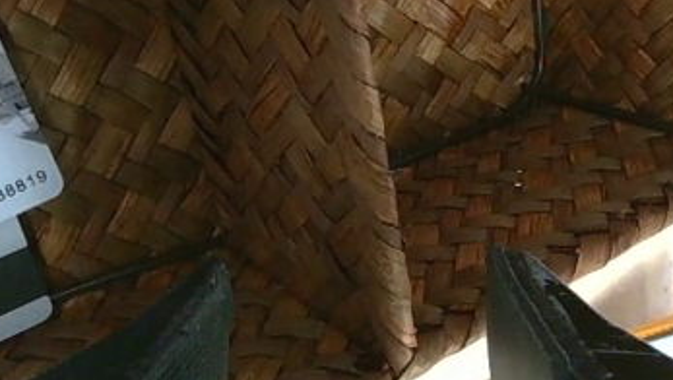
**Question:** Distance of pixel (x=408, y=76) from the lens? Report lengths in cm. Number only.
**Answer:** 23.2

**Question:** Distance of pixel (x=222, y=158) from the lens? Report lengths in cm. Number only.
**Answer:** 19.6

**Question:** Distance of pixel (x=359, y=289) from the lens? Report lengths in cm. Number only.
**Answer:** 15.9

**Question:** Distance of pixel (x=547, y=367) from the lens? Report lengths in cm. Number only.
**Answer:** 10.1

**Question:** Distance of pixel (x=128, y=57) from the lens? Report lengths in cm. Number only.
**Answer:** 18.9

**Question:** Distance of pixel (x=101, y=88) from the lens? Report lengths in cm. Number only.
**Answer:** 18.7

